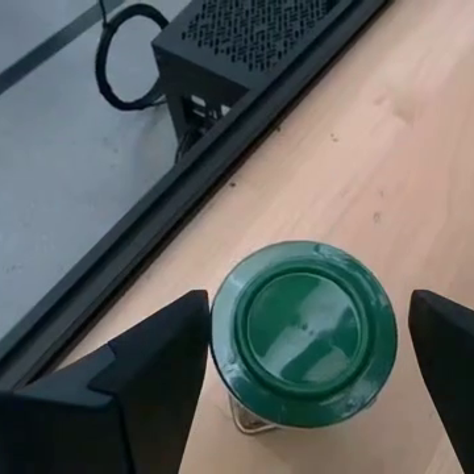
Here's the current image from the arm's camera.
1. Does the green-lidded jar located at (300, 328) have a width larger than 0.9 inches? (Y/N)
Y
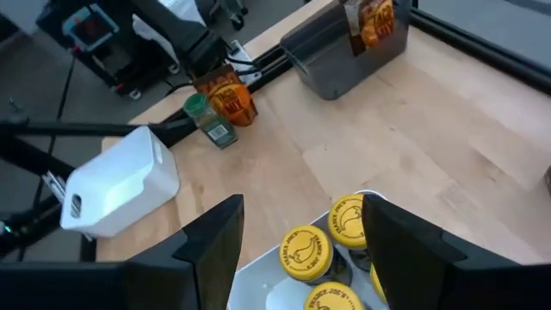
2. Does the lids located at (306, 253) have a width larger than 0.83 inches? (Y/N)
Y
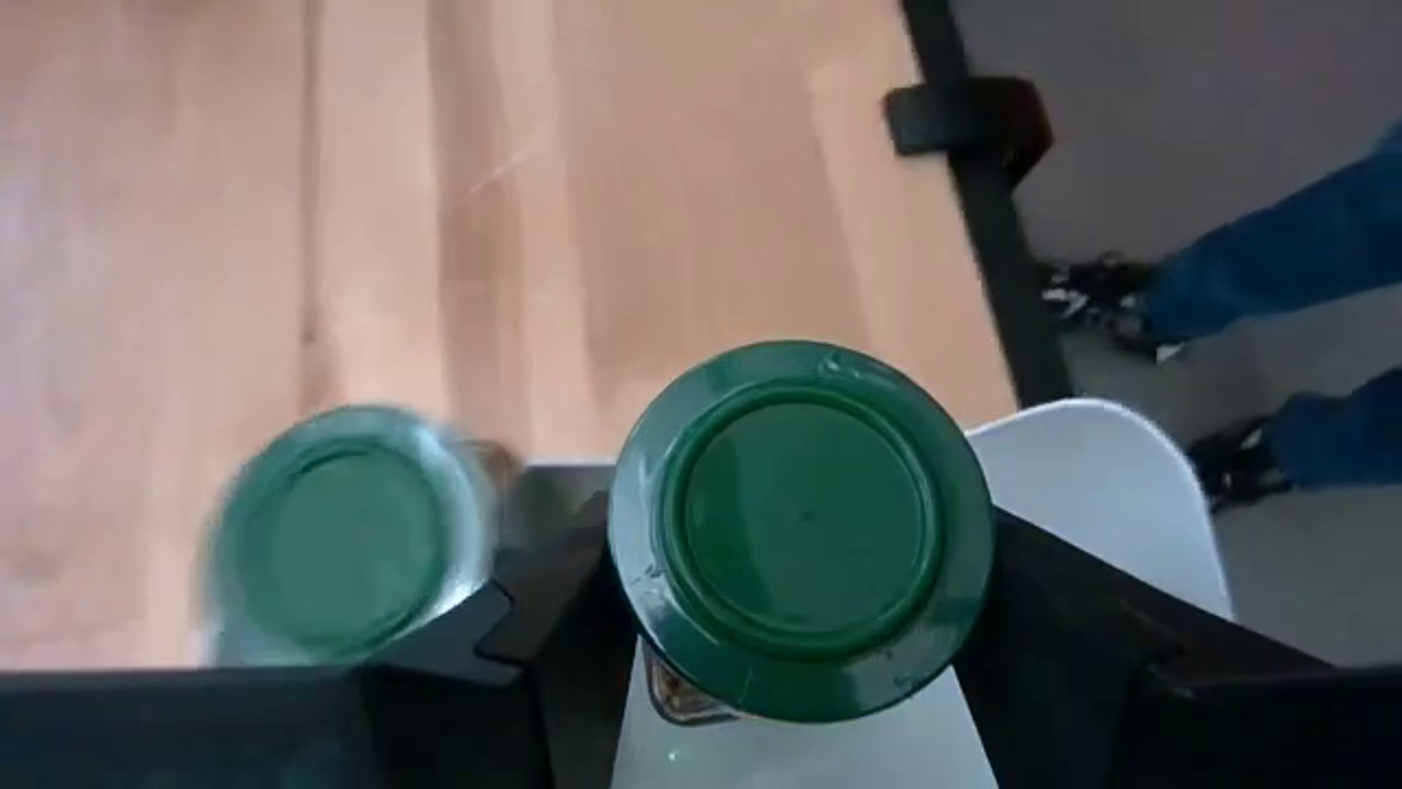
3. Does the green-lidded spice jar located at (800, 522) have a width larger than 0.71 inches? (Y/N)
Y
